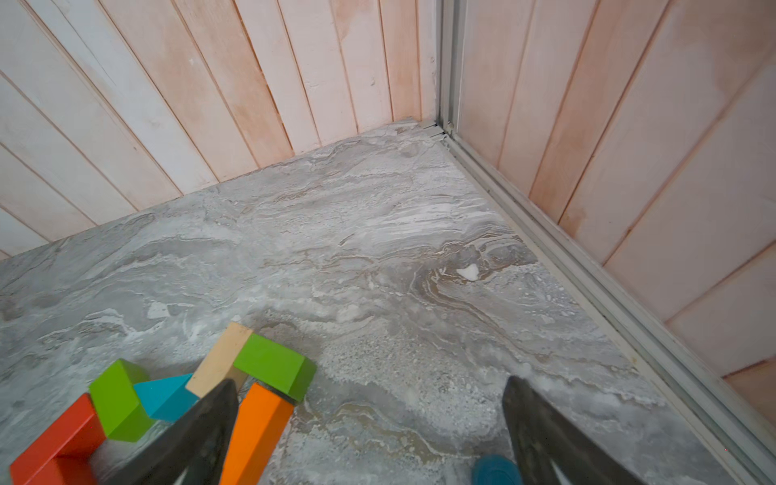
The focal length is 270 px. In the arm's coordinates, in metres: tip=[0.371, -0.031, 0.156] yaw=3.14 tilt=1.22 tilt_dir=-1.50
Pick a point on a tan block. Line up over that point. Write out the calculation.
Tan block: pixel (216, 369)
Where the gripper would land: (411, 454)
Gap right in the image ≈ -0.160 m
Gap up in the image ≈ 0.054 m
Image right, in the arm's axes = (cos(yaw), sin(yaw)) = (cos(3.14), sin(3.14)) = (-1.000, 0.002)
Image up, in the arm's axes = (-sin(yaw), cos(yaw)) = (-0.002, -1.000)
Move = gap right × image right + gap up × image up = -0.160 × (-1.000, 0.002) + 0.054 × (-0.002, -1.000) = (0.160, -0.054) m
Target = tip + move = (0.371, -0.031) + (0.160, -0.054) = (0.531, -0.085) m
Distance to move = √(0.160² + (-0.054)²) = 0.169 m
Lined up before the move (within 0.02 m)? 0.169 ≥ 0.02, so no
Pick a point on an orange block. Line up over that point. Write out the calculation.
Orange block: pixel (265, 411)
Where the gripper would land: (411, 454)
Gap right in the image ≈ -0.106 m
Gap up in the image ≈ 0.022 m
Image right, in the arm's axes = (cos(yaw), sin(yaw)) = (cos(3.14), sin(3.14)) = (-1.000, 0.002)
Image up, in the arm's axes = (-sin(yaw), cos(yaw)) = (-0.002, -1.000)
Move = gap right × image right + gap up × image up = -0.106 × (-1.000, 0.002) + 0.022 × (-0.002, -1.000) = (0.106, -0.022) m
Target = tip + move = (0.371, -0.031) + (0.106, -0.022) = (0.477, -0.053) m
Distance to move = √(0.106² + (-0.022)²) = 0.108 m
Lined up before the move (within 0.02 m)? 0.108 ≥ 0.02, so no
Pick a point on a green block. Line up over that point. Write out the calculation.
Green block: pixel (125, 421)
Where the gripper would land: (411, 454)
Gap right in the image ≈ -0.233 m
Gap up in the image ≈ 0.020 m
Image right, in the arm's axes = (cos(yaw), sin(yaw)) = (cos(3.14), sin(3.14)) = (-1.000, 0.002)
Image up, in the arm's axes = (-sin(yaw), cos(yaw)) = (-0.002, -1.000)
Move = gap right × image right + gap up × image up = -0.233 × (-1.000, 0.002) + 0.020 × (-0.002, -1.000) = (0.233, -0.020) m
Target = tip + move = (0.371, -0.031) + (0.233, -0.020) = (0.604, -0.051) m
Distance to move = √(0.233² + (-0.020)²) = 0.234 m
Lined up before the move (within 0.02 m)? 0.234 ≥ 0.02, so no
